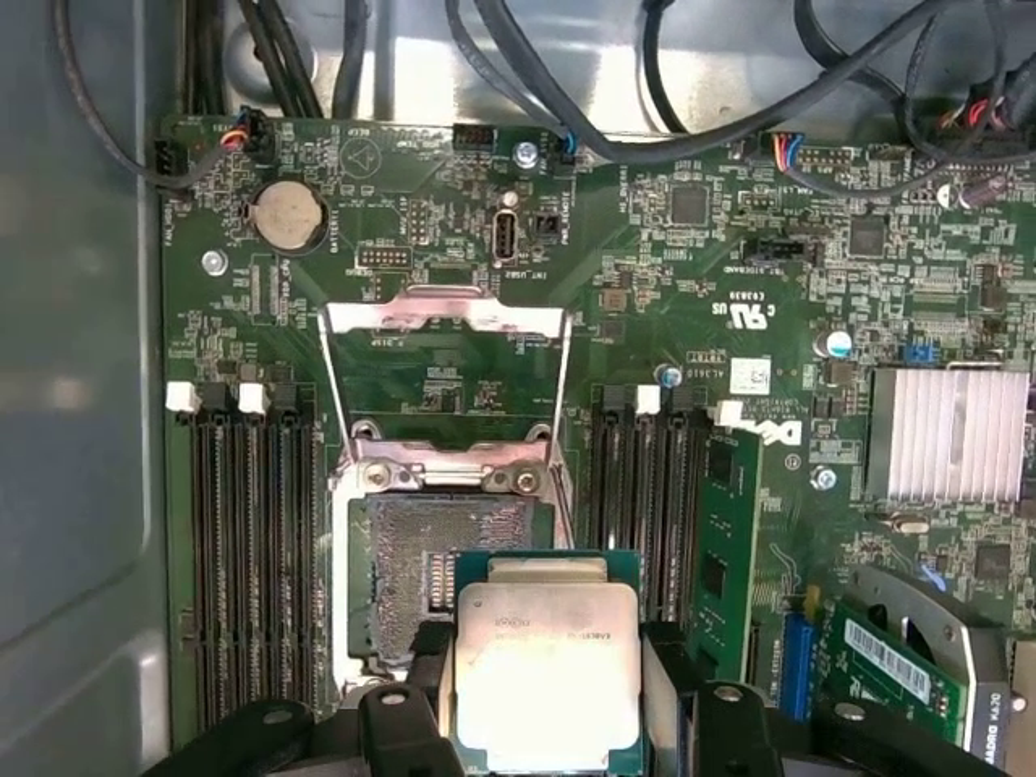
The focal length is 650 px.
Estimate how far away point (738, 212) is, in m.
0.20
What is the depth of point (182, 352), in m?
0.20
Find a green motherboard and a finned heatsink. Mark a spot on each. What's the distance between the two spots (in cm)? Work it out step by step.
Green motherboard: pixel (709, 279), depth: about 20.2 cm
Finned heatsink: pixel (947, 429), depth: about 20.0 cm
Gap across the image: about 8.9 cm
Depth gap = 20.2 - 20.0 = 0.2 cm
Total distance = sqrt(gap across the image^2 + depth gap^2) = sqrt(8.9^2 + 0.2^2) = 8.9 cm
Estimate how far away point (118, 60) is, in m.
0.17
